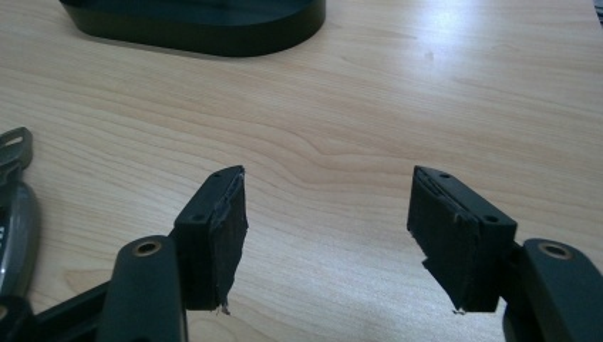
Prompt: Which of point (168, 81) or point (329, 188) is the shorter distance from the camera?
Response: Point (329, 188).

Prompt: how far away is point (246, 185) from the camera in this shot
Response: 0.19 m.

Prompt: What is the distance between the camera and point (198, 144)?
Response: 0.22 m.

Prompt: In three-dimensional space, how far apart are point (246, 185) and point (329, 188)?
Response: 0.05 m.

